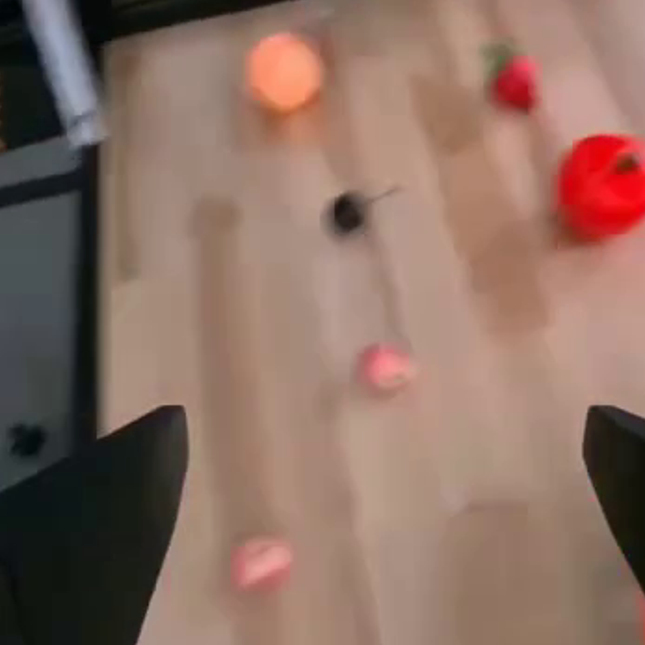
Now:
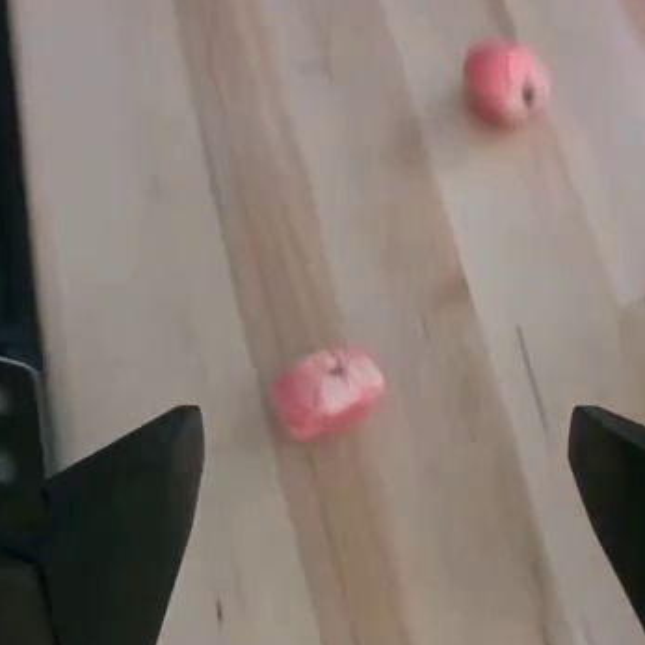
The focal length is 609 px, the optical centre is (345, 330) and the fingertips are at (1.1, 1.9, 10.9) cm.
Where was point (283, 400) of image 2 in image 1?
[227, 570]
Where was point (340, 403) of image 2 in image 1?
[256, 575]
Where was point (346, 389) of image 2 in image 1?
[261, 566]
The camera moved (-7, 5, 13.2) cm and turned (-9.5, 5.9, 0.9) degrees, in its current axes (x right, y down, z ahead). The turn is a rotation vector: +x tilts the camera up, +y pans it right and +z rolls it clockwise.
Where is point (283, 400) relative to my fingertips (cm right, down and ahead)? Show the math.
In image 1: (227, 570)
Lens distortion: small
Without the rotation = (227, 570) rotated by (9.5, -5.9, -0.9) degrees = (171, 466)
Shift in x = 171 - 283 = -112 px
Pixels from centre = 171 - 345 = -174 px
Depth = (focal length × move right - pixels from centre × move ahead) / shift = (609 × (-7) - (-174) × 13.2) / (-112) = (-4263 - (-2296.8)) / (-112) = -1966.2 / (-112) = 17.6 cm
Right of the camera = (x - centre x) × depth / focal length = (283 - 345) × 17.6 / 609 = -1.8 cm
Down from the camera = (y - centre y) × depth / focal length = (400 - 330) × 17.6 / 609 = 2.0 cm
Offset = (right, down, depth) - fingertips = (-1.8, 2.0, 17.6) - (1.1, 1.9, 10.9) = (-2.9, 0.1, 6.7) cm
Between the fingers? no
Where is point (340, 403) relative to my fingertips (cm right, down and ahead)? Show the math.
In image 1: (256, 575)
Lens distortion: small
Without the rotation = (256, 575) rotated by (9.5, -5.9, -0.9) degrees = (200, 469)
Shift in x = 200 - 340 = -140 px
Pixels from centre = 200 - 345 = -145 px
Depth = (focal length × move right - pixels from centre × move ahead) / shift = (609 × (-7) - (-145) × 13.2) / (-140) = (-4263 - (-1914)) / (-140) = -2349 / (-140) = 16.8 cm
Right of the camera = (x - centre x) × depth / focal length = (340 - 345) × 16.8 / 609 = -0.1 cm
Down from the camera = (y - centre y) × depth / focal length = (403 - 330) × 16.8 / 609 = 2.0 cm
Offset = (right, down, depth) - fingertips = (-0.1, 2.0, 16.8) - (1.1, 1.9, 10.9) = (-1.2, 0.1, 5.9) cm
Between the fingers? no
